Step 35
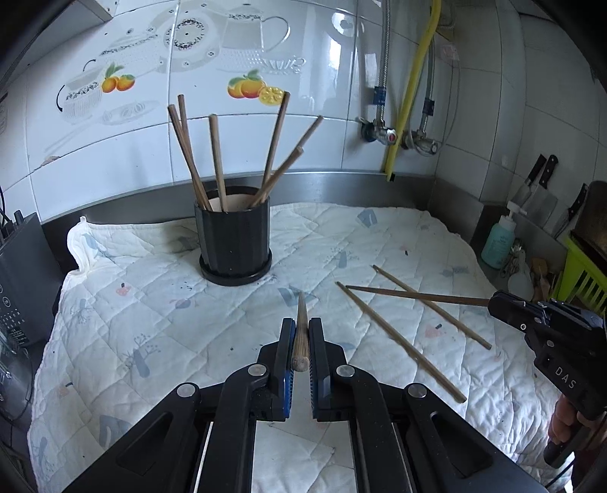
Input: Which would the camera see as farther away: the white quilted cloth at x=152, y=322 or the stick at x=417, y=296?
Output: the stick
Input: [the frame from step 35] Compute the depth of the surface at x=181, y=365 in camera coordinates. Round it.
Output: about 0.21 meters
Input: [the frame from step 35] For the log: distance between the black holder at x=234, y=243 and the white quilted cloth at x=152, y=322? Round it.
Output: about 0.15 meters
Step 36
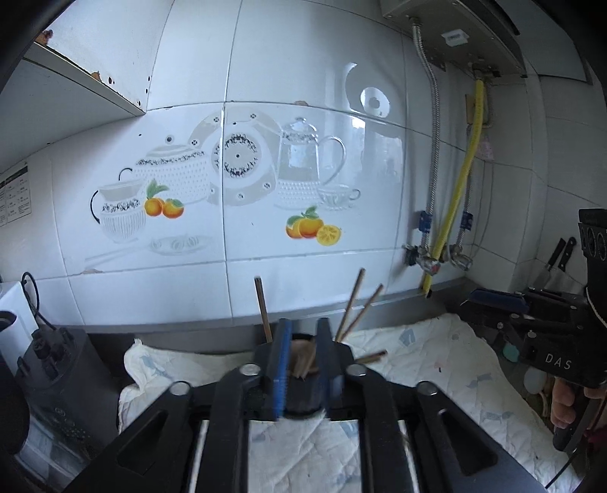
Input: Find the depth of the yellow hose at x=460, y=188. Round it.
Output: about 0.38 meters
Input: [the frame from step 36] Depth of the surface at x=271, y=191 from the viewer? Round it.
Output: about 0.34 meters
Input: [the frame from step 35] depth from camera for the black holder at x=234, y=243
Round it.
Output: about 0.29 meters
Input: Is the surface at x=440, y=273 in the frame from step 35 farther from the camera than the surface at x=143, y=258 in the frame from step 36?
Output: yes
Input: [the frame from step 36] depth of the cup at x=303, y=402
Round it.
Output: about 0.31 meters
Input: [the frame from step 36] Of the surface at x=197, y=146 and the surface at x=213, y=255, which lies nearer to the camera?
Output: the surface at x=197, y=146
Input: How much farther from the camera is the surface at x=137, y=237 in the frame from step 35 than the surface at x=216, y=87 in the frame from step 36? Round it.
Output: 0.08 meters
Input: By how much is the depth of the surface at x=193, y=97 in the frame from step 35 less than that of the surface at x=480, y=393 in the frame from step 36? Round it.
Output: 0.05 meters
